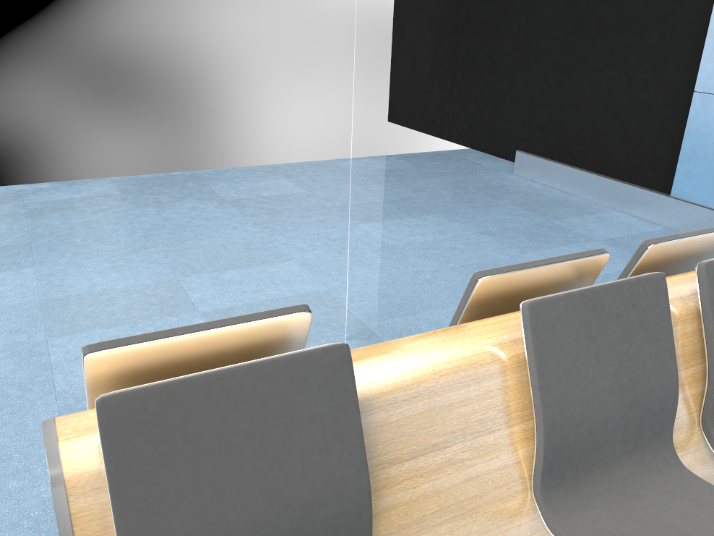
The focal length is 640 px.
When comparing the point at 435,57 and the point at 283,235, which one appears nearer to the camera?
the point at 283,235

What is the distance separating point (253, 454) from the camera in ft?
3.98

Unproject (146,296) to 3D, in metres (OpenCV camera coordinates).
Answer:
(-1.17, 0.16, 3.56)

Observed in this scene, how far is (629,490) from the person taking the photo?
167cm

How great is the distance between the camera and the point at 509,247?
452cm

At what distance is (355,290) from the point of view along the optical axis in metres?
3.73

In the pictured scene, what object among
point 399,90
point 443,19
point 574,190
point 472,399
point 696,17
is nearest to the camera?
point 472,399

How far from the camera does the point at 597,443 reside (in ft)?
5.38

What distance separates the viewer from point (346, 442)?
1302 millimetres

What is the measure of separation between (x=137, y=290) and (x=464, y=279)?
6.33 ft

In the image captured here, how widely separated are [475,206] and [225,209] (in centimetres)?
207

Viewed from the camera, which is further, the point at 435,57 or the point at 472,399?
the point at 435,57

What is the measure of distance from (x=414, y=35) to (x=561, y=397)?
7.60 m

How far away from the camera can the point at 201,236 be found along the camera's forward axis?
4489 mm

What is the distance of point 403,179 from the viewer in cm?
621

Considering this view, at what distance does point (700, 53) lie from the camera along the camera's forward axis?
5.00 metres

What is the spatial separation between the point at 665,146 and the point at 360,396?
4924mm

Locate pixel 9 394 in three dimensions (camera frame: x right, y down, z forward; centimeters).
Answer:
(-144, 52, 265)

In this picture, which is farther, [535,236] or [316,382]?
[535,236]

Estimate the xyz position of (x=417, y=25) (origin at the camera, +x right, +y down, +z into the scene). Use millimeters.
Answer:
(780, -3131, 8293)

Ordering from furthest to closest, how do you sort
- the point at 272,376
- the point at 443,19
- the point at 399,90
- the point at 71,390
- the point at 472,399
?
1. the point at 399,90
2. the point at 443,19
3. the point at 71,390
4. the point at 472,399
5. the point at 272,376

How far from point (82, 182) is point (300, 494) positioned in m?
5.15

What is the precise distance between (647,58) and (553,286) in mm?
4405
